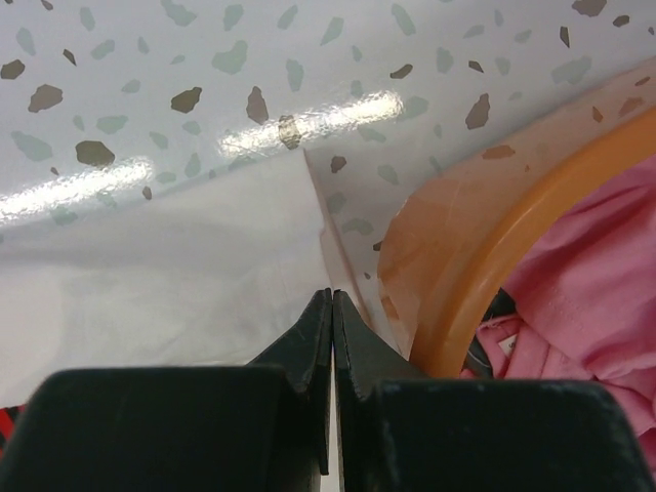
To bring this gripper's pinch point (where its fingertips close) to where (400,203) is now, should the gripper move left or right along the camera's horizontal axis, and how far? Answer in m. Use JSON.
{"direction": "right", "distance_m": 0.041}

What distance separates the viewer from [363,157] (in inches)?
9.64

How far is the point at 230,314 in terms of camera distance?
0.843ft

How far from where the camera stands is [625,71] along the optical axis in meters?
0.25

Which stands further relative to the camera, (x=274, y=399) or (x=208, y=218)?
(x=208, y=218)

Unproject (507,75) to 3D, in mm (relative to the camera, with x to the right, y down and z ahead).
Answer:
(104, -107, 242)

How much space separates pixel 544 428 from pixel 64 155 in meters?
0.27

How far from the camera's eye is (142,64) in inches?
8.78

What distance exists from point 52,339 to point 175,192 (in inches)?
4.84

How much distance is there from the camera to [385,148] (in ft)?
0.80

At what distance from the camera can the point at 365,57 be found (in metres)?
0.23

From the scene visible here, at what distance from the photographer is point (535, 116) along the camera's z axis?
0.817 feet

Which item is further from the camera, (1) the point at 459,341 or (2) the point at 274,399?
(1) the point at 459,341

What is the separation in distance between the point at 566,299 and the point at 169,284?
0.735 feet

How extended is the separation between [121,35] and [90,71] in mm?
26

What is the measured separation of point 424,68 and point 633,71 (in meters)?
0.13

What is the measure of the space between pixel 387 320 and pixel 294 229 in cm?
8.4

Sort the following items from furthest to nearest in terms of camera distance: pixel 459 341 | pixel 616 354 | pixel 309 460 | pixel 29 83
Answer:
1. pixel 29 83
2. pixel 616 354
3. pixel 459 341
4. pixel 309 460

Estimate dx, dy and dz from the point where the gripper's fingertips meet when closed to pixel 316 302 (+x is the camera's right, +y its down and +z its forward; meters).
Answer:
(-0.005, -0.002, -0.024)

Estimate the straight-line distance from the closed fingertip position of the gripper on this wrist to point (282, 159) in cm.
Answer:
12.1

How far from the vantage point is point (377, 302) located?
0.27 metres

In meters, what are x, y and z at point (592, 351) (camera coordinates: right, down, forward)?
(0.130, 0.050, 0.201)

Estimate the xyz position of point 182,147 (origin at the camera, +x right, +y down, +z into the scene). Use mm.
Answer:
(-89, -61, 234)

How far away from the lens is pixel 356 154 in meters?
0.24

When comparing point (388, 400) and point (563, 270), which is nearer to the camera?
point (388, 400)

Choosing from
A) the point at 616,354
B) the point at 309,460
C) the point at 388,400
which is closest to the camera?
the point at 388,400

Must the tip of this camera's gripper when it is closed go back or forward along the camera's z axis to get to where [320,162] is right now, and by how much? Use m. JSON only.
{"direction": "forward", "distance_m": 0.094}
